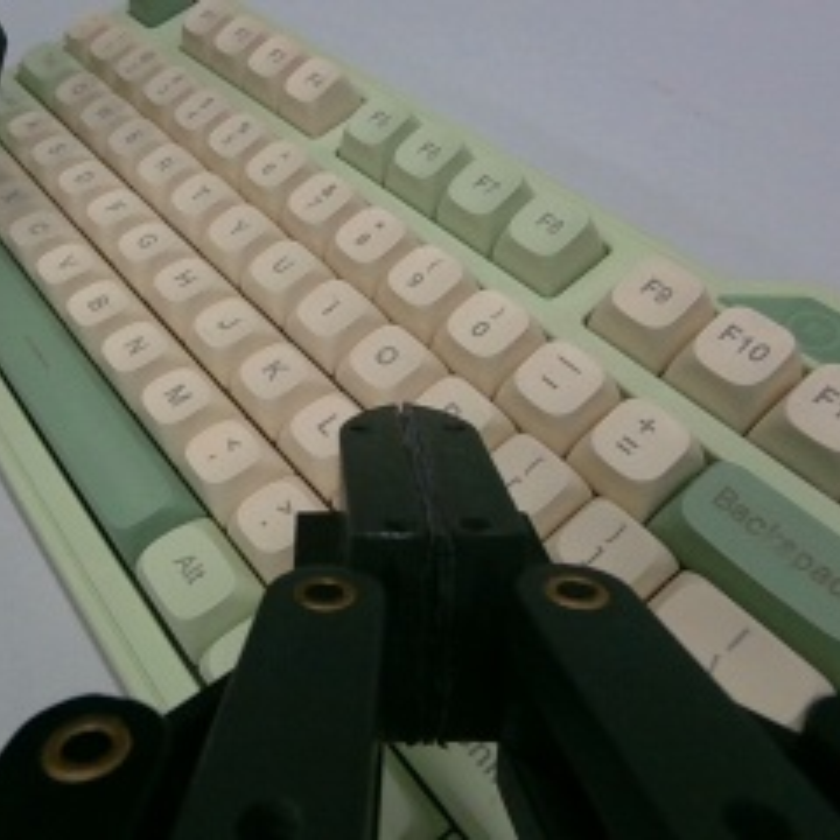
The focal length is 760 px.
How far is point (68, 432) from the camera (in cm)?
16.2
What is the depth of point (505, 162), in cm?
17.4
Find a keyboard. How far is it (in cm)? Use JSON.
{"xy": [215, 253], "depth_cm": 18.6}
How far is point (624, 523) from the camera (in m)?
0.127
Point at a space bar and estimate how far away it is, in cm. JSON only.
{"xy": [138, 498], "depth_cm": 14.8}
